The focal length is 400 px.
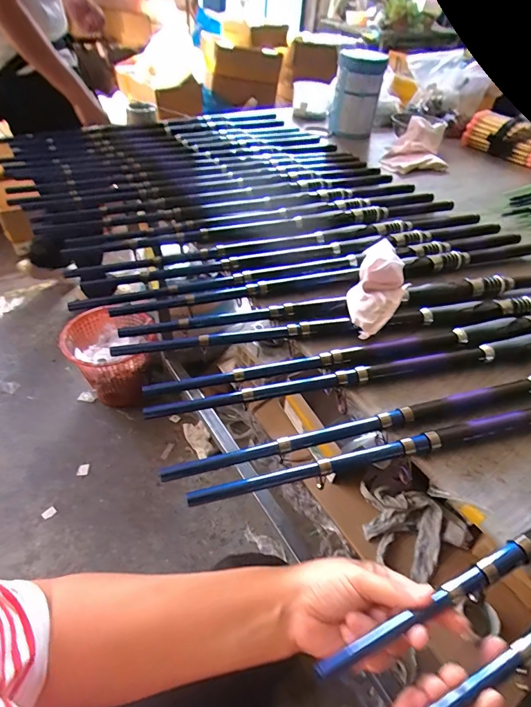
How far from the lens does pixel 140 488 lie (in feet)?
3.812

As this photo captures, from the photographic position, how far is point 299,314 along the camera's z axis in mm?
526

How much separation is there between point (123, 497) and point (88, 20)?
1550 millimetres

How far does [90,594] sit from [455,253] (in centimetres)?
65.5

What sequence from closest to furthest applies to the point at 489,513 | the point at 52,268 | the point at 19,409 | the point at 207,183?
the point at 489,513
the point at 207,183
the point at 19,409
the point at 52,268

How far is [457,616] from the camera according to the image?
0.930 feet

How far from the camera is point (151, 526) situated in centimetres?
109.9

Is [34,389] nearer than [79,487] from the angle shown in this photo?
No

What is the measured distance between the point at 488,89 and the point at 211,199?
1022 mm

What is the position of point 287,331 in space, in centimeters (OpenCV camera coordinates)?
(2.7, -2.7, 48.9)

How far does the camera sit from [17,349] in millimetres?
1489

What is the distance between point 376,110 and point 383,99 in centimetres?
14.6

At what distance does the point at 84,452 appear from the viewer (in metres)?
1.245

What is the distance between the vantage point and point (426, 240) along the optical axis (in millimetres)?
671

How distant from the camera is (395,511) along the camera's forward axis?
1.007 metres

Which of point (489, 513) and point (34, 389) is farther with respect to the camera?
point (34, 389)

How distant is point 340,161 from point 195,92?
1804 millimetres

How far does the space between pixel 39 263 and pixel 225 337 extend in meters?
1.505

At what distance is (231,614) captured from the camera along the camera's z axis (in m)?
0.303

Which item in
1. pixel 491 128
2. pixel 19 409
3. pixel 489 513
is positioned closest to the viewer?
pixel 489 513

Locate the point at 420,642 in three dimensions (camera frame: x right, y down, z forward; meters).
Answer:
(0.105, 0.197, 0.269)

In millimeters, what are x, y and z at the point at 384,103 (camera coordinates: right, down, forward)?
(360, -757, 1196)

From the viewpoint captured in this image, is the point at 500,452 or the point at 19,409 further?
the point at 19,409
